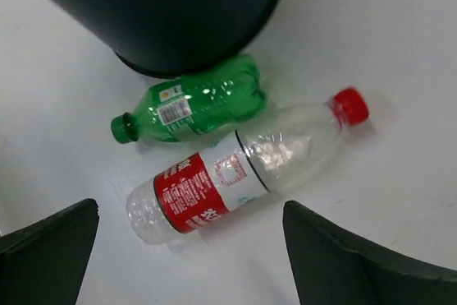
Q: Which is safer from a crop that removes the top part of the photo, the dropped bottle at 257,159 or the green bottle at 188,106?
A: the dropped bottle
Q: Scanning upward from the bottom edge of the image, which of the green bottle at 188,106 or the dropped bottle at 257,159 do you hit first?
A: the dropped bottle
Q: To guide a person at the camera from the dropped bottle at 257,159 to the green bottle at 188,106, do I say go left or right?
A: left
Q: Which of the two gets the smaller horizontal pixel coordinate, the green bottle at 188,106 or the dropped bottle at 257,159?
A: the green bottle
